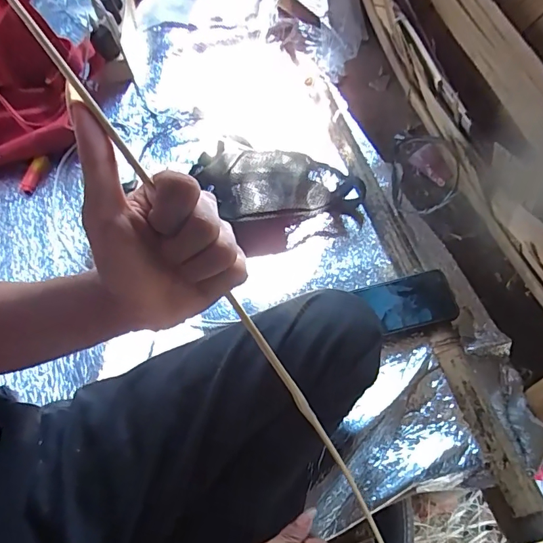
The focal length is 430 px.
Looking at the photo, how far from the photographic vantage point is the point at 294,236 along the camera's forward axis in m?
0.69

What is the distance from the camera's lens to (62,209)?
72.1 centimetres

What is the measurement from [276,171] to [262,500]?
476 mm

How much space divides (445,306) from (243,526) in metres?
0.39

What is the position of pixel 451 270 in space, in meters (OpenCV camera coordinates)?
(0.270, 0.005, 0.657)

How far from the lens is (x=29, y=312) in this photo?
322 millimetres

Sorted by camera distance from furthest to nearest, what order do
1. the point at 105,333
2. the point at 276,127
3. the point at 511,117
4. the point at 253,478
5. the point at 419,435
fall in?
the point at 276,127 → the point at 511,117 → the point at 419,435 → the point at 253,478 → the point at 105,333

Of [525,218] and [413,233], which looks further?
[413,233]

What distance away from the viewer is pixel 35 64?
774 millimetres

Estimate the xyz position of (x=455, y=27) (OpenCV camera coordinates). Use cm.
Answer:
(25.1, -32.3, 65.3)

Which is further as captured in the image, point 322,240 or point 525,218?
point 322,240

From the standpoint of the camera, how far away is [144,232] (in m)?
0.26

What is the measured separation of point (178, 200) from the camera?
0.794 ft

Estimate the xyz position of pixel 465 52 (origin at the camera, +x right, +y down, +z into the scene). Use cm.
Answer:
(25.9, -28.4, 63.6)

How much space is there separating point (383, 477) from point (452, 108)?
19.30 inches

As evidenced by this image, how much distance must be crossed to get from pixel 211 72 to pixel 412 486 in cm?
81.6

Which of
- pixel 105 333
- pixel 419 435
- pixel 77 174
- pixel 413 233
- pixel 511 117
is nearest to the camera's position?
pixel 105 333

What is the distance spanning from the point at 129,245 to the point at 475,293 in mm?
546

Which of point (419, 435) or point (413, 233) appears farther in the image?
point (413, 233)

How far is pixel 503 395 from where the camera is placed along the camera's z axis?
563 mm

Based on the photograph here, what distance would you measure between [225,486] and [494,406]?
0.36 metres

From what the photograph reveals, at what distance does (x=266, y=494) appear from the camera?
40.3 cm

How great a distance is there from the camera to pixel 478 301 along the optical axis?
635 mm
